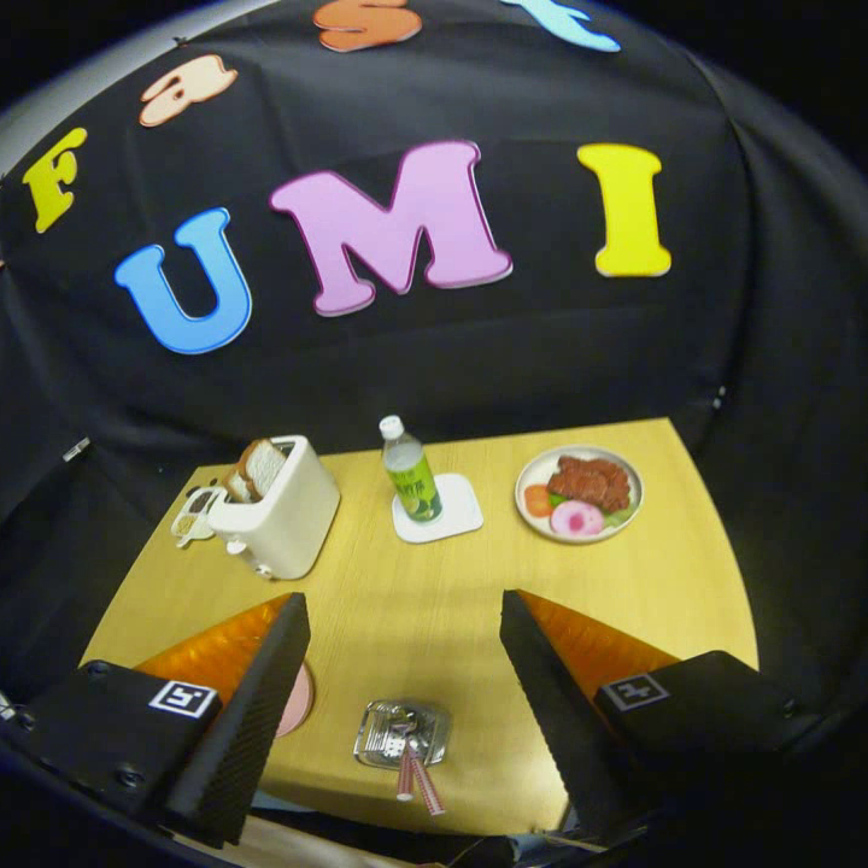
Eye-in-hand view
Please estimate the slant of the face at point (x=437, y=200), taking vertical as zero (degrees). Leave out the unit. 1
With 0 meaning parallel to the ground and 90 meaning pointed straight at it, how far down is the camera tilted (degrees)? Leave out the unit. 36
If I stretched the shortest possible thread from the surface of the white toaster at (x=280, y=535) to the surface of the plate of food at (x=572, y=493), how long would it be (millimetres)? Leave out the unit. 300
